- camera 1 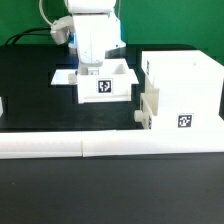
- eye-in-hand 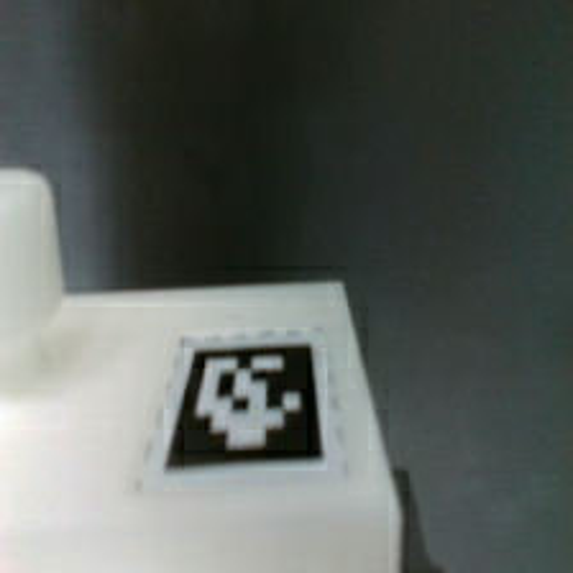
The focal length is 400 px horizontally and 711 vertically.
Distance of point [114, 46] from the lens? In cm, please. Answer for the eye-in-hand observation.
12.7

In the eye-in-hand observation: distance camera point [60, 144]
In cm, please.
13.2

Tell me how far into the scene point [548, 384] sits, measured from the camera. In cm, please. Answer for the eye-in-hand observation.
15.5

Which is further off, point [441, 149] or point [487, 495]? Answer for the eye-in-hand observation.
point [487, 495]

